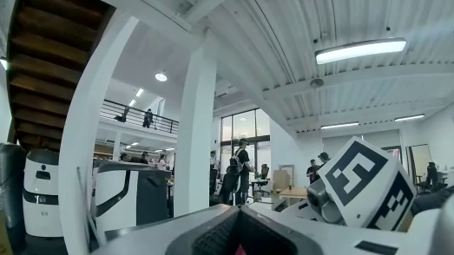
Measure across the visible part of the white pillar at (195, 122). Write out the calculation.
True size ≈ 29.2 cm
Opposite edges: (180, 122), (212, 124)
Size in the image = √((212 - 180)² + (124 - 122)²) = 32 px
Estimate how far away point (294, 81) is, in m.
2.20
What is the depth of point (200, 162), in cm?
105.1
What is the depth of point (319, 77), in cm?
200.5
